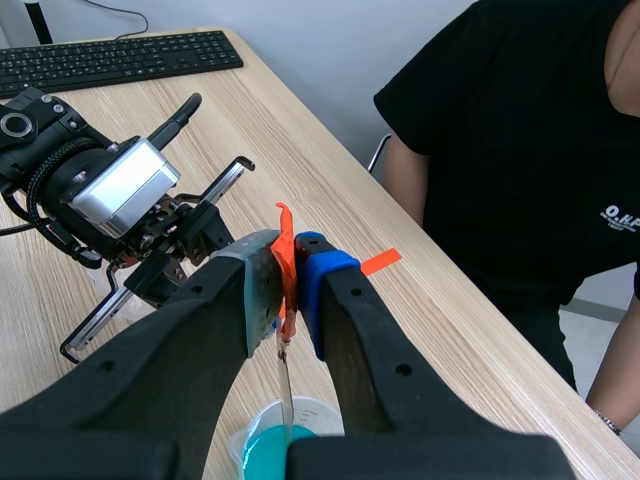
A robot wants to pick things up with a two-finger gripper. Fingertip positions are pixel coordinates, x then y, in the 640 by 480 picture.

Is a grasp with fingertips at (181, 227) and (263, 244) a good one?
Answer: No

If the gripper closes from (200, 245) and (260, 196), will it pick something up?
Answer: No

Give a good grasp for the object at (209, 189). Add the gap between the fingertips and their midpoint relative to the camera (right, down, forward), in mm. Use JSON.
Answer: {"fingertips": [[196, 222], [254, 177]], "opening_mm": 62, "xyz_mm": [-73, -29, 292]}

